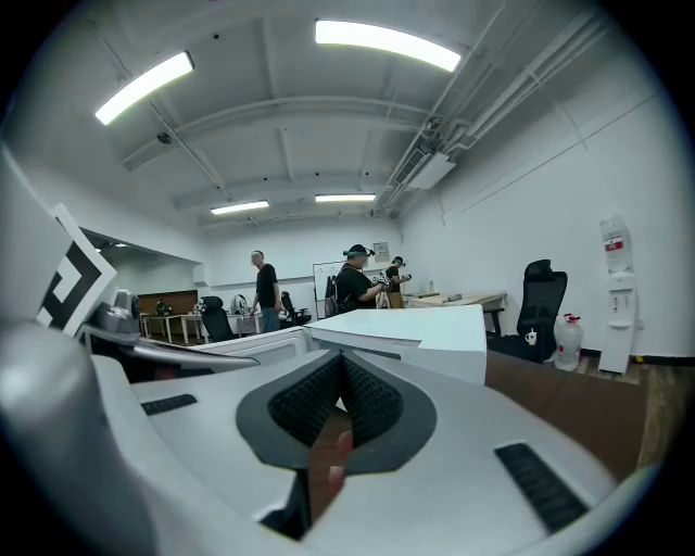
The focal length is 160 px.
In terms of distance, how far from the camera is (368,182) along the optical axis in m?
3.258

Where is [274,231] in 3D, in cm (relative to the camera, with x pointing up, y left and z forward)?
(106.5, 180.4, 400.5)

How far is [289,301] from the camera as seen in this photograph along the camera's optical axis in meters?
3.855

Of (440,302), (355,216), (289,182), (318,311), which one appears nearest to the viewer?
(440,302)

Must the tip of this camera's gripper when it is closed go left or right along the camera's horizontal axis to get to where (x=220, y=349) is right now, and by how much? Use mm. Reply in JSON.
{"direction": "left", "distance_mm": 273}

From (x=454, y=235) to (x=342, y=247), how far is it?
2.618 meters

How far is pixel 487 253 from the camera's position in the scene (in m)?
2.001

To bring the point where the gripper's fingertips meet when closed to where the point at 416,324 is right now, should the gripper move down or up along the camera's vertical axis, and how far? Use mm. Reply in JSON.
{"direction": "down", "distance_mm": 57}

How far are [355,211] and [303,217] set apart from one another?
4.533ft

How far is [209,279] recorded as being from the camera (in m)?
3.605

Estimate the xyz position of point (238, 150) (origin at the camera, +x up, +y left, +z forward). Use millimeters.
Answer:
(1995, 1715, 2027)

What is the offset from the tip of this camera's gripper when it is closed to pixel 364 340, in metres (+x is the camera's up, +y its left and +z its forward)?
(-0.084, -0.048, 0.210)

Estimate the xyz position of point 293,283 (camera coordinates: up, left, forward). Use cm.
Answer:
(-27.6, 125.3, 399.7)

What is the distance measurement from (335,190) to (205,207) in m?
2.993

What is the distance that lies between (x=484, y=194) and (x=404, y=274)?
2.961 metres

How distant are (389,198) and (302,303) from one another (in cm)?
339.4

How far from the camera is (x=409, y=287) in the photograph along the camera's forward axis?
431.6 cm

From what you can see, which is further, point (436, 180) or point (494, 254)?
point (436, 180)

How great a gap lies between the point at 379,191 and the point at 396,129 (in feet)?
5.038

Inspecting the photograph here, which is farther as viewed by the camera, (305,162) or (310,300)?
(310,300)

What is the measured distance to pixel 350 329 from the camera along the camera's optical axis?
37.1cm

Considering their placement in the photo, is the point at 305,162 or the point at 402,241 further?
the point at 402,241

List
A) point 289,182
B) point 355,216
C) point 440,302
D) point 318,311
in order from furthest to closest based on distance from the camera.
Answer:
point 355,216, point 318,311, point 289,182, point 440,302

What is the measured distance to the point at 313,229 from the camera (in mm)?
4177

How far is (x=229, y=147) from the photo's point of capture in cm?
190.5

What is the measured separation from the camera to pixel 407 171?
2.457m

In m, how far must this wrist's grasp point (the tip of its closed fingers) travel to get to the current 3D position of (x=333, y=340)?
0.295
